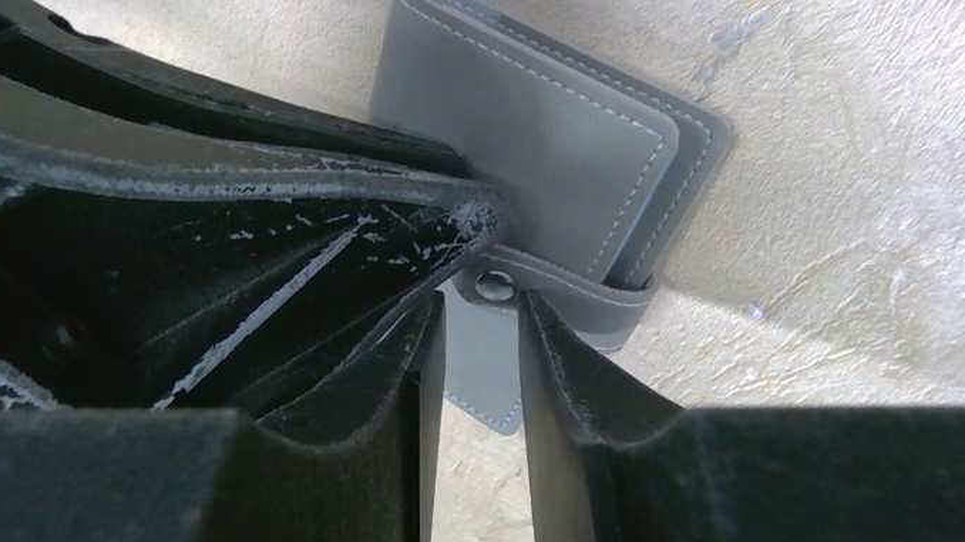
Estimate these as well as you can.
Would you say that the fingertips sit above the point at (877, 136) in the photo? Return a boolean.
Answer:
False
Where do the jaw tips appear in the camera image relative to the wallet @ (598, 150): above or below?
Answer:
Below
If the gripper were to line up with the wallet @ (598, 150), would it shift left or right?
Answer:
right
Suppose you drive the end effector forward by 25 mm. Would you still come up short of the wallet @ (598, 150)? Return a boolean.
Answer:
False
